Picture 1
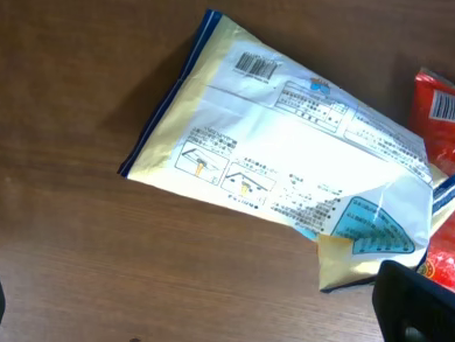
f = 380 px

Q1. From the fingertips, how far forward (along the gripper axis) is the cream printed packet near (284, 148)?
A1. Roughly 14.4 centimetres.

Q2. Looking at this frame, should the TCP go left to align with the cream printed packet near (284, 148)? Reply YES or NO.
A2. NO.

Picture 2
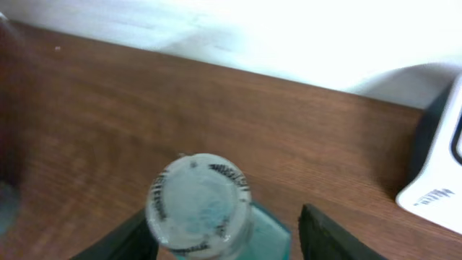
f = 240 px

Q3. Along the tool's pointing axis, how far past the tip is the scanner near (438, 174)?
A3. Roughly 8.0 centimetres.

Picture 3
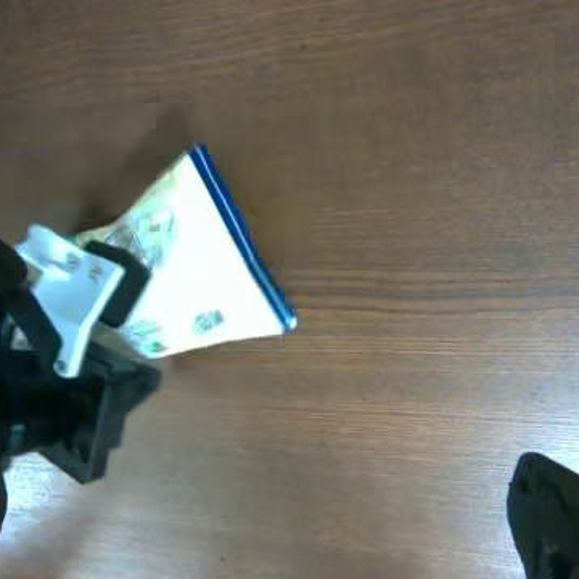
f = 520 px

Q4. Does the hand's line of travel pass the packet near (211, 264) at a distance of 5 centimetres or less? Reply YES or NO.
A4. NO.

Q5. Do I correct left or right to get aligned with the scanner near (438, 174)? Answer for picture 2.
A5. Right.

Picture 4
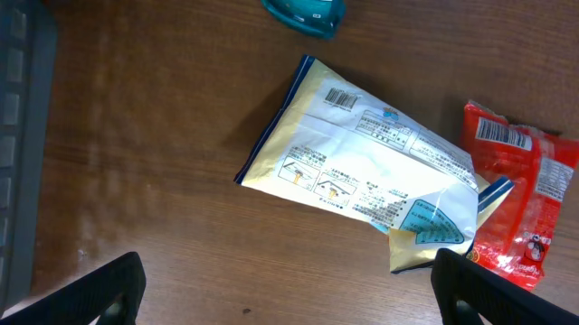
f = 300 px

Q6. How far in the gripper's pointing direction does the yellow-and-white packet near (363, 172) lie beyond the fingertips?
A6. Roughly 14.1 centimetres.

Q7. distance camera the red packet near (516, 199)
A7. Roughly 24.6 centimetres.

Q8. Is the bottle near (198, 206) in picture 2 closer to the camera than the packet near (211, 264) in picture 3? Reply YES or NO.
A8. YES.

